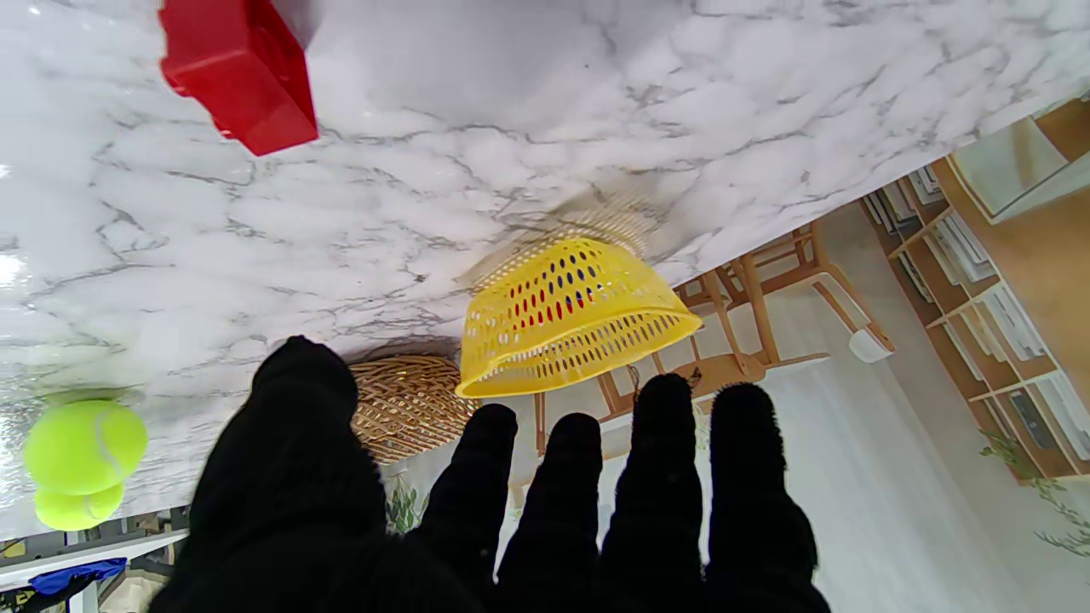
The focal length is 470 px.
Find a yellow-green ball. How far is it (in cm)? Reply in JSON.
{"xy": [85, 445], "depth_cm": 30.1}
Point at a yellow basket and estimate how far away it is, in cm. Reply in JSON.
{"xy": [576, 312], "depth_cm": 26.5}
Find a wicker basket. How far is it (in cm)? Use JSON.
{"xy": [410, 415], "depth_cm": 39.9}
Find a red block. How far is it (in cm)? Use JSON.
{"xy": [232, 65], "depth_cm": 10.4}
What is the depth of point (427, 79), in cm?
16.0
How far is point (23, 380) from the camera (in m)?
0.272
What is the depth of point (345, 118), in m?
0.166
